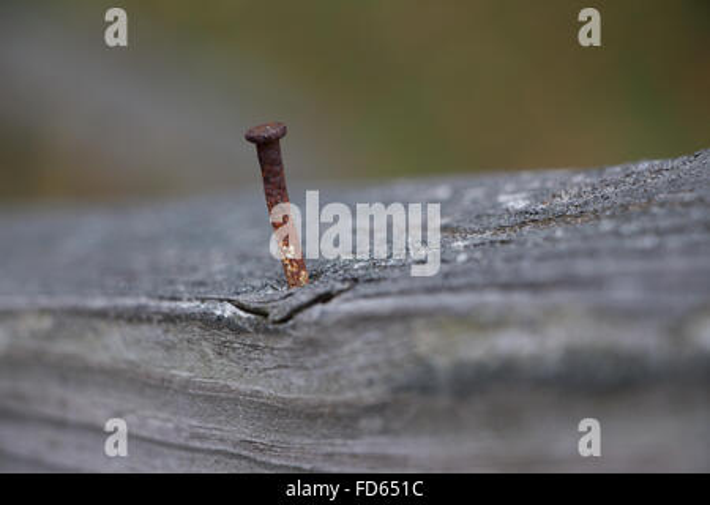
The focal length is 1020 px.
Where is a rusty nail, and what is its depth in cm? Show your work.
Pixel: (278, 196)
Edges: (262, 125), (298, 286)
Span in pixels = sqrt((298 - 262)^2 + (286 - 125)^2) = 165 px
Actual span ≈ 3.3 cm
Depth = focal length * actual span / span in pixels = 1020 * 3.3 / 165 = 20.4 cm
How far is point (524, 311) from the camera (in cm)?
15.8
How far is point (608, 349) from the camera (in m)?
0.15
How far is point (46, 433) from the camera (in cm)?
23.7
